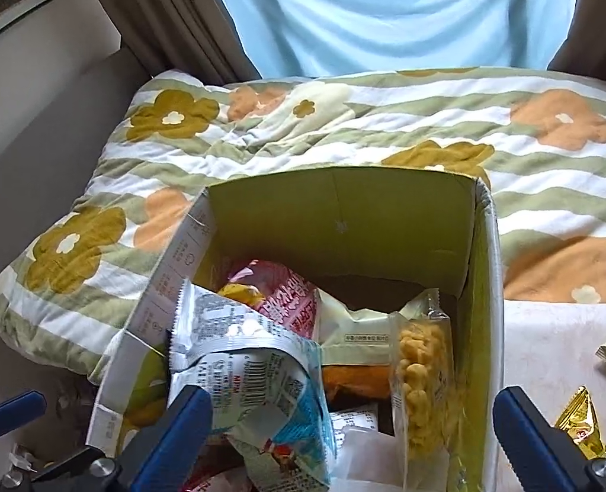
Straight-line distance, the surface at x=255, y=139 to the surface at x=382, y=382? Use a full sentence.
The distance separating the surface at x=255, y=139 and the surface at x=382, y=382 is roughly 901 mm.
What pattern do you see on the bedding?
It has large flowers in orange and mustard over green and white stripes.
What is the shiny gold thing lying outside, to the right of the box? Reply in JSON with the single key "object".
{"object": "small gold wrapper or packet"}
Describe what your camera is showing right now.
An open box of packaged snacks sits between my two blue gripper fingers, with a patterned bed cover and curtains behind it.
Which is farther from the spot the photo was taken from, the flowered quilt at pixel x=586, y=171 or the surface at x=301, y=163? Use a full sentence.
Checking the flowered quilt at pixel x=586, y=171 against the surface at x=301, y=163, the farther from the camera turns out to be the surface at x=301, y=163.
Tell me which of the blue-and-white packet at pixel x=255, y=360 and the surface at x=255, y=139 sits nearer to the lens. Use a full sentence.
Between the blue-and-white packet at pixel x=255, y=360 and the surface at x=255, y=139, the one closer to the camera is the blue-and-white packet at pixel x=255, y=360.
